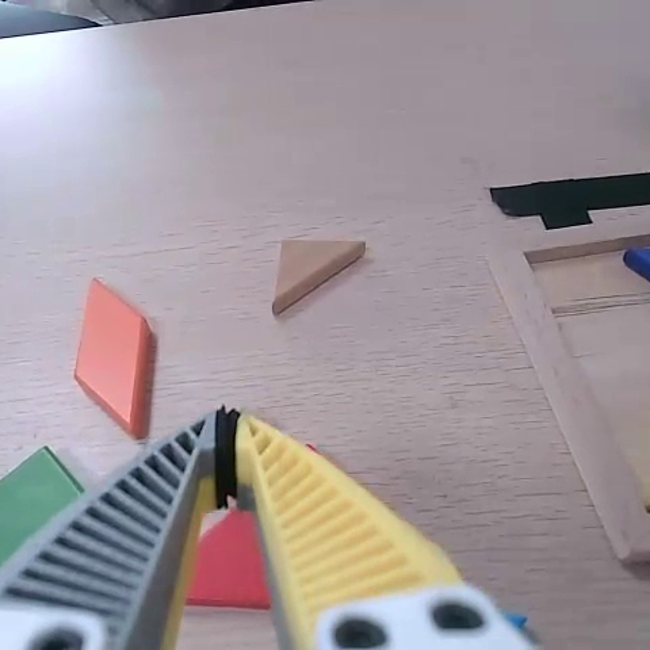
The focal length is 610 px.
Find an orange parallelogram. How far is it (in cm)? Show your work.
Pixel: (111, 355)
Opposite edges: (76, 355), (154, 362)
Apparent span = √((154 − 76)² + (362 − 355)²) = 78 px
Physical span ≈ 2.9 cm
Distance from the camera = focal length × physical span / apparent span = 610 × 2.9 / 78 = 22.7 cm
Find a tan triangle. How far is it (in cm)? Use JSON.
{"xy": [314, 266], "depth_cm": 24.7}
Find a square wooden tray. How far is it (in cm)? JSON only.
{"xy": [535, 340], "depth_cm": 21.9}
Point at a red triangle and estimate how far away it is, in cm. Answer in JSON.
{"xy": [232, 561], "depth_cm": 18.3}
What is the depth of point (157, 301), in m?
0.253
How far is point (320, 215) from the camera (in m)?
0.269
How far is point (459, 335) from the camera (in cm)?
22.6
